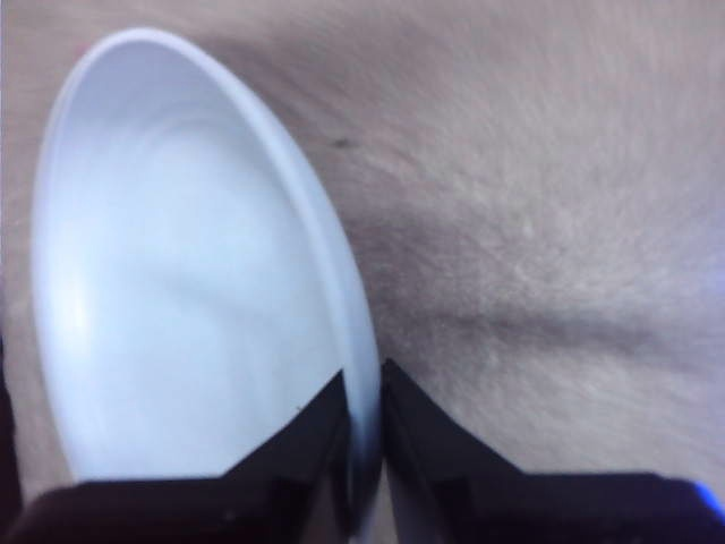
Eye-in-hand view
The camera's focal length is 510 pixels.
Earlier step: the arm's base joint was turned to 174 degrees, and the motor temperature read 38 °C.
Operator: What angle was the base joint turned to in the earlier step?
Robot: The base joint was turned to 174 degrees.
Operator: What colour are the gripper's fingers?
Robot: The gripper's fingers are black.
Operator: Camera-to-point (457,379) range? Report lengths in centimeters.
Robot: 17.9 centimetres
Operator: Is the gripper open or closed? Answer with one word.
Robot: Closed
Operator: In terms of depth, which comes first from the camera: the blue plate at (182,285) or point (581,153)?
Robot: point (581,153)
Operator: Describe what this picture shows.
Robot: A dark gripper pinches the rim of a pale, smooth, round dish, with a blurry, brownish-grey, soft-looking surface behind it.
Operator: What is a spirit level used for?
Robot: A spirit level is used to check whether a surface is perfectly horizontal or vertical.
